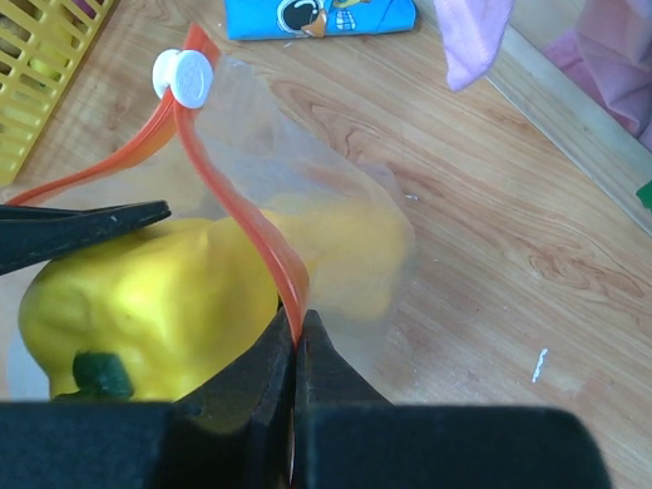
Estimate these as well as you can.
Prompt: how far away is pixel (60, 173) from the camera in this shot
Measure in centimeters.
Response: 42.5 centimeters from the camera.

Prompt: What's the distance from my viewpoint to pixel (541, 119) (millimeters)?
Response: It's about 359 millimeters away.

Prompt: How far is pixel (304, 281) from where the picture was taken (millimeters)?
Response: Pixel (304, 281) sits about 125 millimeters away.

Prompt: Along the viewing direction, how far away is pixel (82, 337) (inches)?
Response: About 5.6 inches from the camera.

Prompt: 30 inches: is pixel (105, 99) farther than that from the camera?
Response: No

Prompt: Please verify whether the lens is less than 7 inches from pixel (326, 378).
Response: Yes

